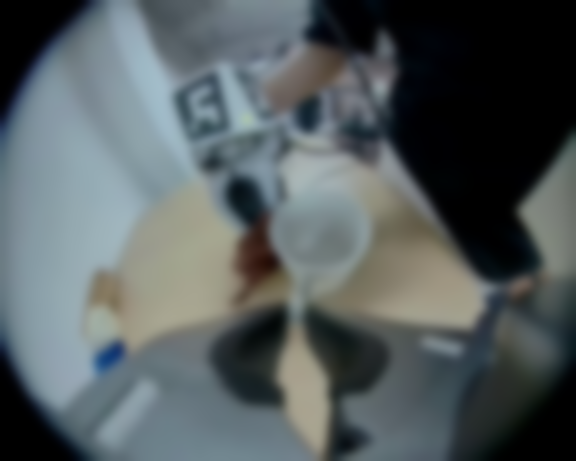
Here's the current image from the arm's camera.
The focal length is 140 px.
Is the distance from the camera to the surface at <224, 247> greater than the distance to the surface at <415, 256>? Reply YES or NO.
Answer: YES.
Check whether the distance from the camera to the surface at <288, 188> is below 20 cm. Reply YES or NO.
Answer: NO.
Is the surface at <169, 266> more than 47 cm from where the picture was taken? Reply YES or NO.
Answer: NO.
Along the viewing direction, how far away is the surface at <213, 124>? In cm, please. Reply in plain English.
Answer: The image puts the surface at <213, 124> at a depth of 8.4 cm.
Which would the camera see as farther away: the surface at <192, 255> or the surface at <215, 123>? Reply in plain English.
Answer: Comparing how far the surface at <192, 255> and the surface at <215, 123> are from the camera, the farther is the surface at <192, 255>.
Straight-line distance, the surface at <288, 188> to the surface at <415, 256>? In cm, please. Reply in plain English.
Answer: distance from the surface at <288, 188> to the surface at <415, 256> is roughly 29.5 cm
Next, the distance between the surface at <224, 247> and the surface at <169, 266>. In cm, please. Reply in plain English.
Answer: The estimated distance from the surface at <169, 266> to the surface at <224, 247> is 15.6 cm.
